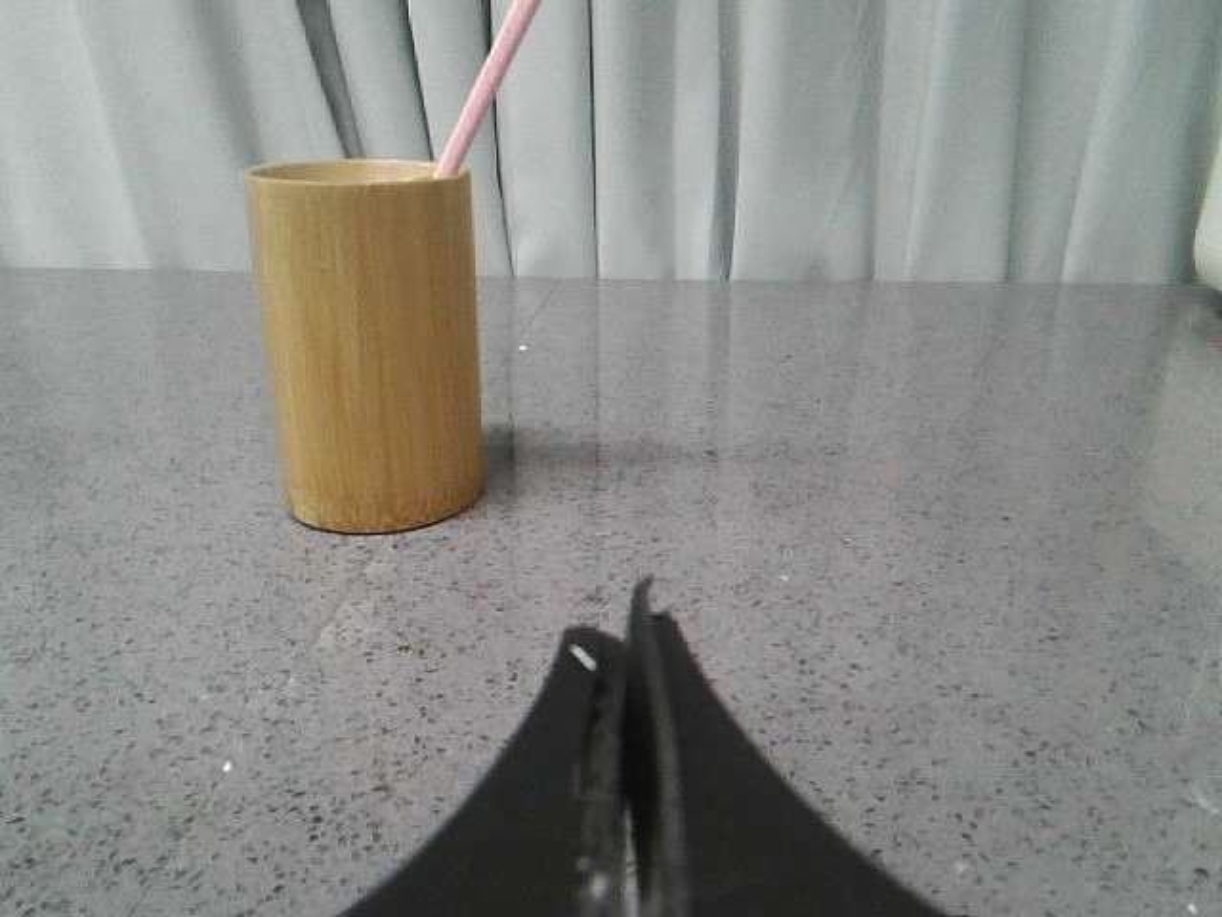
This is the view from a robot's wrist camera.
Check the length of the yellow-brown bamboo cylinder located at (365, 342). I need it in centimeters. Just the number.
15.0
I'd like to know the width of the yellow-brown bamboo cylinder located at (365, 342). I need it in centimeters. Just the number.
7.6
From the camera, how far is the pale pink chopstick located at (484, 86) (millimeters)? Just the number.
329
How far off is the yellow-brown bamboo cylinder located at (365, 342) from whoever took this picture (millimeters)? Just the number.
331
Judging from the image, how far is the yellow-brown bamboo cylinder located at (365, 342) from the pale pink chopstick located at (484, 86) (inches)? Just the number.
3.9
